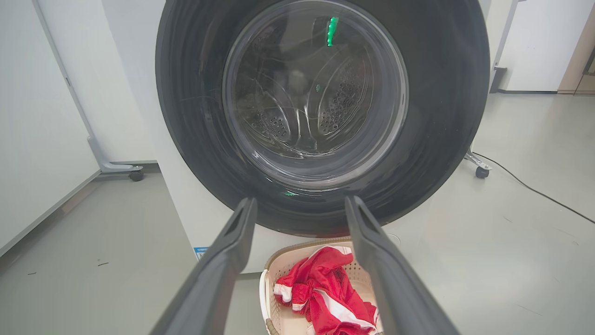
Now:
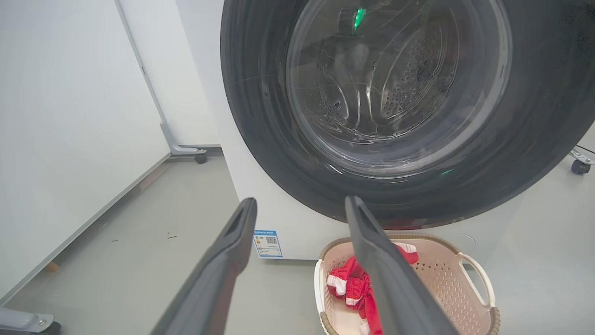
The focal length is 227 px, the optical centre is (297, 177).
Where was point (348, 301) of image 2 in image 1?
[294, 306]
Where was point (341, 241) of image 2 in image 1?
[285, 250]
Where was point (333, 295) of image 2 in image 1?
[280, 303]
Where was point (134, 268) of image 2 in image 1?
[57, 302]
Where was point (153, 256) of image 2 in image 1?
[79, 287]
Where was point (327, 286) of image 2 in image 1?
[274, 295]
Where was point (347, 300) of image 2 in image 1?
[294, 306]
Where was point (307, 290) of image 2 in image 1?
[254, 303]
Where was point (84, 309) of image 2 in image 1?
out of view
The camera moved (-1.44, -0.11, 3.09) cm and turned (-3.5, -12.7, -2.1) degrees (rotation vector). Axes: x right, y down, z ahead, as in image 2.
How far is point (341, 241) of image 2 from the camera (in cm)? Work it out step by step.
In image 1: (285, 250)
Lens distortion: small
Without the rotation = (285, 250) rotated by (3.5, 12.7, 2.1) degrees = (333, 236)
Parallax in x = 333 − 341 = -8 px, too small to triangulate
Depth ≈ 46.9 cm
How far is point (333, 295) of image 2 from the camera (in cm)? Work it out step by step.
In image 1: (280, 303)
Lens distortion: small
Without the rotation = (280, 303) rotated by (3.5, 12.7, 2.1) degrees = (326, 286)
Parallax in y = 286 − 295 = -9 px, too small to triangulate
Depth ≈ 44.7 cm
